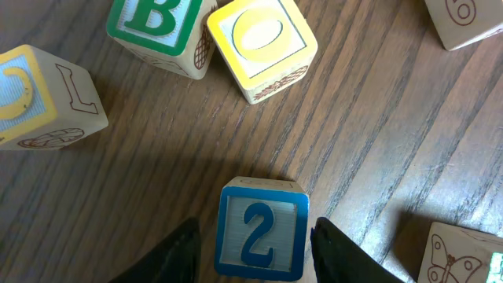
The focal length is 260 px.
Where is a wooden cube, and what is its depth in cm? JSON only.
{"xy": [264, 204], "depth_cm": 8.4}
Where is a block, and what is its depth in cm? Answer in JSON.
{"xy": [261, 32], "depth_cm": 8.6}
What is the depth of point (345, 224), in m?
0.112
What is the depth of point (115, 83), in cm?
11.9
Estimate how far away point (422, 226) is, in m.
0.110
